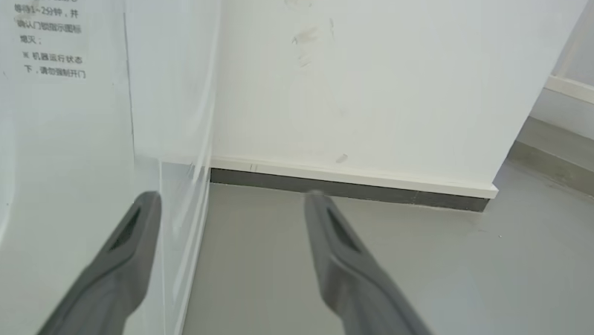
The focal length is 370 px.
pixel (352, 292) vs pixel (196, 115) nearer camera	Pixel (352, 292)
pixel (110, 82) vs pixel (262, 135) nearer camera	Pixel (110, 82)
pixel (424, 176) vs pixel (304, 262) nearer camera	Pixel (304, 262)
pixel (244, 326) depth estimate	593 millimetres
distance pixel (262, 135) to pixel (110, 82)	700 millimetres
